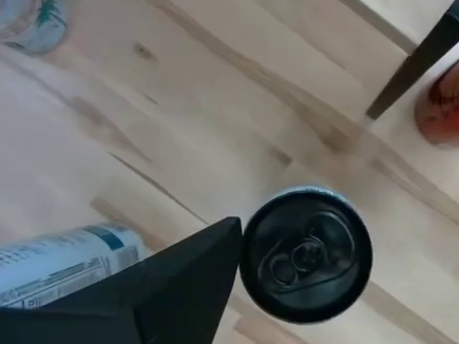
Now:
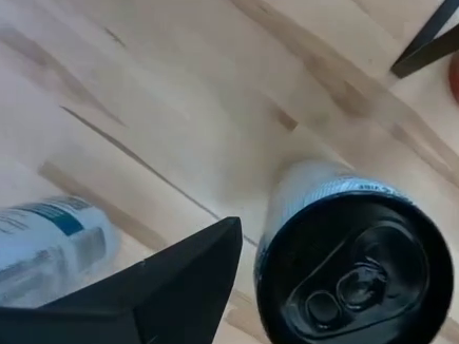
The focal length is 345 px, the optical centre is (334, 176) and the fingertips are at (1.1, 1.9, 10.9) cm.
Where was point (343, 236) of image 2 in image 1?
[294, 221]
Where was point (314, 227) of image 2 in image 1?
[275, 216]
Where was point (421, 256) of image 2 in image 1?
[350, 236]
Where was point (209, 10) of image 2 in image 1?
[221, 75]
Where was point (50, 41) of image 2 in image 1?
[104, 105]
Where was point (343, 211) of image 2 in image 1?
[294, 205]
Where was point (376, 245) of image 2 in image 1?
[317, 227]
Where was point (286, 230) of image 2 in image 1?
[255, 218]
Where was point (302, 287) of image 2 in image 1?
[268, 257]
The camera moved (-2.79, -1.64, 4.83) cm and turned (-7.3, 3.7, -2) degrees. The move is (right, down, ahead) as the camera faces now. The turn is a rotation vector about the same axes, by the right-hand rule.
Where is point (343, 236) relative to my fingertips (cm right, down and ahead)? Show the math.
Match in image 1: (294, 221)
Lens distortion: small
With the camera's turn undone = (294, 221) rotated by (7.3, -3.7, 2) degrees = (271, 175)
Shift in x = 271 − 343 = -72 px
Pixels from centre = 271 − 334 = -63 px
Depth = (focal length × move right − pixels from centre × move ahead) ÷ shift = (345 × (-2.79) − (-63) × 4.83) ÷ (-72) = (-962.55 − (-304.29)) ÷ (-72) = -658.26 ÷ (-72) = 9.1 cm
Right of the camera = (x − centre x) × depth ÷ focal length = (343 − 334) × 9.1 ÷ 345 = 0.2 cm
Down from the camera = (y − centre y) × depth ÷ focal length = (236 − 176) × 9.1 ÷ 345 = 1.6 cm
From the fingertips = (right, down, depth) − fingertips = (0.2, 1.6, 9.1) − (1.1, 1.9, 10.9) = (-0.9, -0.3, -1.8) cm
Between the fingers? yes
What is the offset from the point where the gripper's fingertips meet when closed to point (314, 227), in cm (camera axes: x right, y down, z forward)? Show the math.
Match in image 1: (275, 216)
Lens distortion: small
With the camera's turn undone = (275, 216) rotated by (7.3, -3.7, 2) degrees = (252, 170)
Shift in x = 252 − 314 = -62 px
Pixels from centre = 252 − 334 = -82 px
Depth = (focal length × move right − pixels from centre × move ahead) ÷ shift = (345 × (-2.79) − (-82) × 4.83) ÷ (-62) = (-962.55 − (-396.06)) ÷ (-62) = -566.49 ÷ (-62) = 9.1 cm
Right of the camera = (x − centre x) × depth ÷ focal length = (314 − 334) × 9.1 ÷ 345 = -0.5 cm
Down from the camera = (y − centre y) × depth ÷ focal length = (227 − 176) × 9.1 ÷ 345 = 1.3 cm
From the fingertips = (right, down, depth) − fingertips = (-0.5, 1.3, 9.1) − (1.1, 1.9, 10.9) = (-1.6, -0.6, -1.8) cm
Between the fingers? maybe
